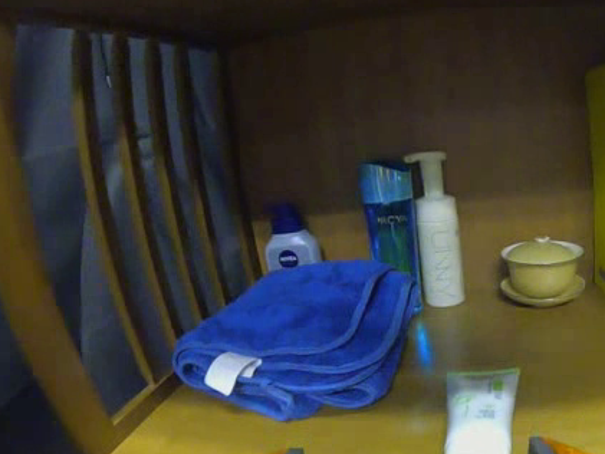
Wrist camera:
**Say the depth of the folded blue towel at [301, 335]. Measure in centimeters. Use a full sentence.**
The z-distance from the camera to the folded blue towel at [301, 335] is 33.8 cm.

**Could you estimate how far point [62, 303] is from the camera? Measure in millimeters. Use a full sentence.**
Along the camera's viewing axis, point [62, 303] is 798 mm out.

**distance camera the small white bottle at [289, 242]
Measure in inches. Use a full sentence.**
From the lens, the small white bottle at [289, 242] is about 20.6 in away.

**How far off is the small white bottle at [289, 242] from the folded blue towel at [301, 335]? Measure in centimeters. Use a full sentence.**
The distance from the folded blue towel at [301, 335] to the small white bottle at [289, 242] is 19.9 cm.

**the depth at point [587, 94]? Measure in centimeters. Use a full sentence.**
From the viewpoint of this photo, point [587, 94] is 41.9 cm away.

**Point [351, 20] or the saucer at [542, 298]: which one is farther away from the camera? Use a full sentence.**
Seen from the camera, of point [351, 20] and the saucer at [542, 298] the further one is point [351, 20].

